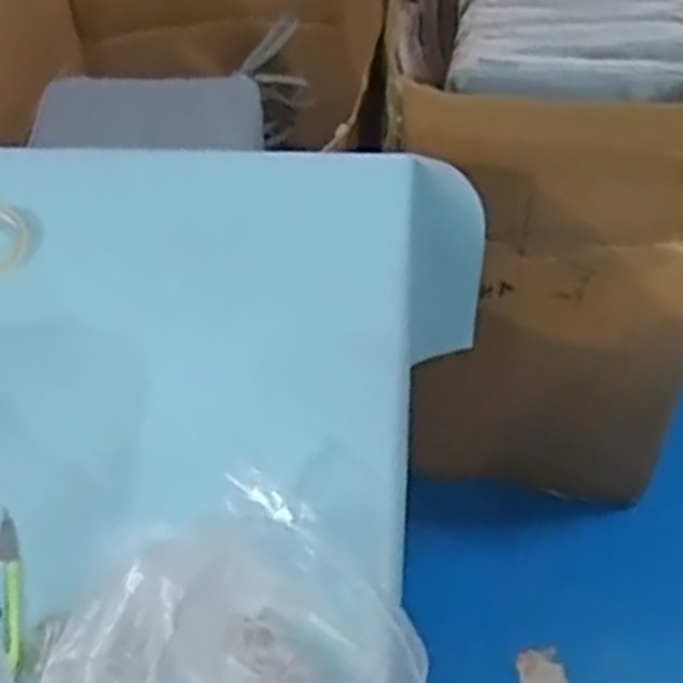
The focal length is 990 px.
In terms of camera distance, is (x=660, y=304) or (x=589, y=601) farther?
(x=589, y=601)

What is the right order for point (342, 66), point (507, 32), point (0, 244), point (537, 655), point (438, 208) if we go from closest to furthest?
point (0, 244), point (438, 208), point (507, 32), point (537, 655), point (342, 66)

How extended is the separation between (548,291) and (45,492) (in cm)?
72.7

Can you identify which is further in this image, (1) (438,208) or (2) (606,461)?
(2) (606,461)

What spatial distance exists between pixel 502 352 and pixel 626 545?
0.398m

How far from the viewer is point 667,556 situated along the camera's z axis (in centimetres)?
145.5

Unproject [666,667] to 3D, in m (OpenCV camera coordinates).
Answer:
(0.433, 0.434, 1.383)

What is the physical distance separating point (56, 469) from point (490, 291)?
665mm

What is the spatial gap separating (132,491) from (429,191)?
453mm

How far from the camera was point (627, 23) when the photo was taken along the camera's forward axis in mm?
1179

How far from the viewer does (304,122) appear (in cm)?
171.3

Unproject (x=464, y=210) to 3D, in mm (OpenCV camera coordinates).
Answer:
(125, -134, 1006)

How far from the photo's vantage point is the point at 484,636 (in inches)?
56.76

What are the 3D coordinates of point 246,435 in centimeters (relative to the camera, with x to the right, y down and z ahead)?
(-6.5, 6.3, 67.3)

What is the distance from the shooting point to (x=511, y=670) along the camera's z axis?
4.567ft

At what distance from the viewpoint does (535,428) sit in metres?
1.419

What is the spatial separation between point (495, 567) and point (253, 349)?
88.8 centimetres

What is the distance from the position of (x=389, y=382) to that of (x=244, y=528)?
0.596 ft

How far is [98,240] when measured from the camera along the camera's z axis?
81.1 centimetres

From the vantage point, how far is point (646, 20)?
1.177 m

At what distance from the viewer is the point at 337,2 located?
161.2 cm

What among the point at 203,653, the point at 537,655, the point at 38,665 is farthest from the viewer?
the point at 537,655

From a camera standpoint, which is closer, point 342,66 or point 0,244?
point 0,244
